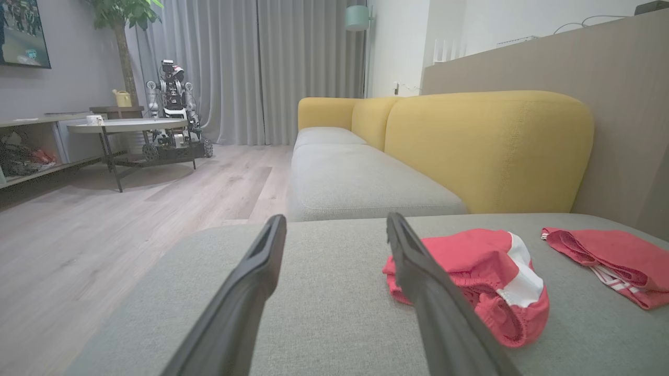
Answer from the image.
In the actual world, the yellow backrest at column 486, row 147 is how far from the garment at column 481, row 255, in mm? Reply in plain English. The distance of the yellow backrest at column 486, row 147 from the garment at column 481, row 255 is about 610 mm.
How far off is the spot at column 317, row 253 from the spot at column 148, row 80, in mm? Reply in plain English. Straight-line distance, the spot at column 148, row 80 to the spot at column 317, row 253: 4326 mm.
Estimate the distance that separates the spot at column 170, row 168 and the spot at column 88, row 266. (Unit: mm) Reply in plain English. The 3D distance between the spot at column 170, row 168 and the spot at column 88, row 266 comes to 1624 mm.
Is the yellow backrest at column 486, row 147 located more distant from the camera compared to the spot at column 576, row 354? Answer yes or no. yes
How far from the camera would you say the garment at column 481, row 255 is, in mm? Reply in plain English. The picture puts the garment at column 481, row 255 at a depth of 309 mm.
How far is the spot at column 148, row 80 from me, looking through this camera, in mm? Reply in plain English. The scene depth at the spot at column 148, row 80 is 3451 mm.
